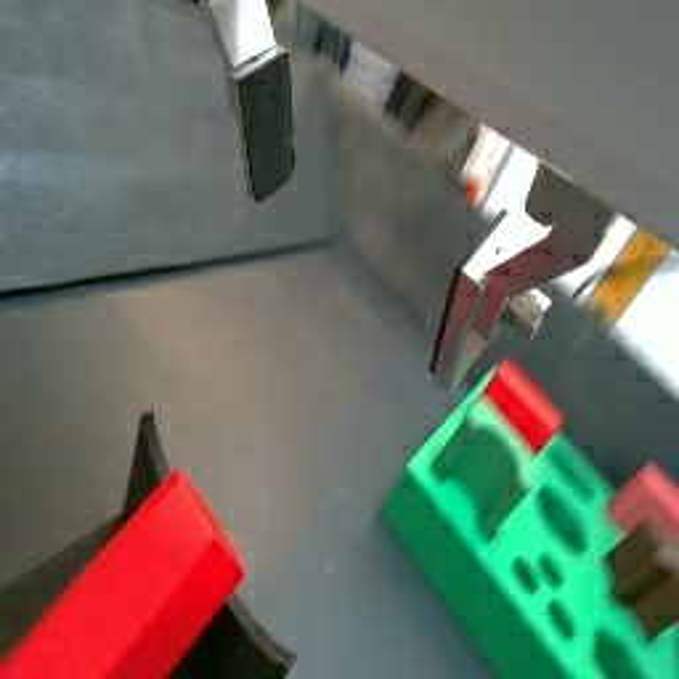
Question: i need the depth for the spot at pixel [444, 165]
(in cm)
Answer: 55.4 centimetres

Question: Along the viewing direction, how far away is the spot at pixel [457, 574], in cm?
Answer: 31.7 centimetres

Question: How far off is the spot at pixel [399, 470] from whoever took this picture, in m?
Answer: 0.396 metres

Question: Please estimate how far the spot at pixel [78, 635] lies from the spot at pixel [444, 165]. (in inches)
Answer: 21.1 inches

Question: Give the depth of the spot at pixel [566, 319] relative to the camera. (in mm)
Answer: 490 millimetres

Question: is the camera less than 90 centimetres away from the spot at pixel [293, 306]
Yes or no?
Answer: yes

